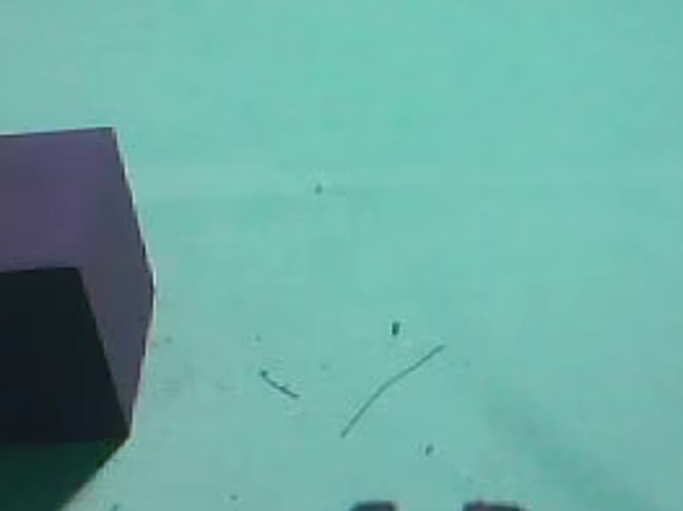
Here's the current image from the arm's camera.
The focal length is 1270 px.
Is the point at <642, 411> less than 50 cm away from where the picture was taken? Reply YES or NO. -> YES.
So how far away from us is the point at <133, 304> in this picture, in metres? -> It's about 0.329 m away.
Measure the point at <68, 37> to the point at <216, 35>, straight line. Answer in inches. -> ~2.1 in
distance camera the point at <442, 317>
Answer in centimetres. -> It's about 33.4 cm away.
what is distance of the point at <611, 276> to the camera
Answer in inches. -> That's 13.4 in.
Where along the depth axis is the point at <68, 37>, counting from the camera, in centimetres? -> 47.0 cm or so.
